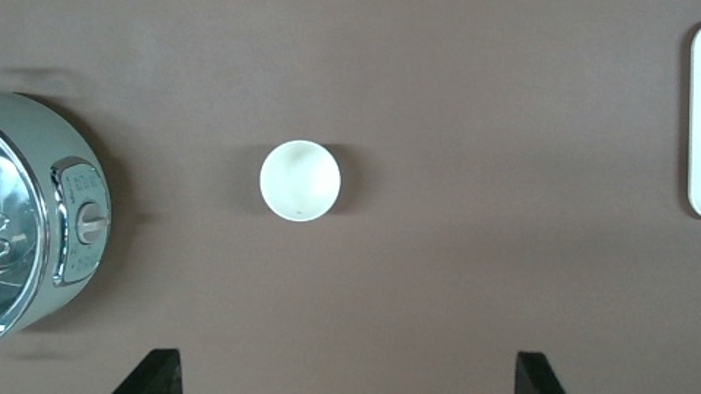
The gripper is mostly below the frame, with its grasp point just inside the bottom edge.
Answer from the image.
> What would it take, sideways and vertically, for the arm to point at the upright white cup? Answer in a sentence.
Lining the jaws up with the upright white cup requires a translation of 7.1 centimeters to the left and 1.4 centimeters up.
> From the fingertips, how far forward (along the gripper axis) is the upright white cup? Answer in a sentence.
The remaining forward travel before the fingers are even with the upright white cup is 38.5 centimeters.
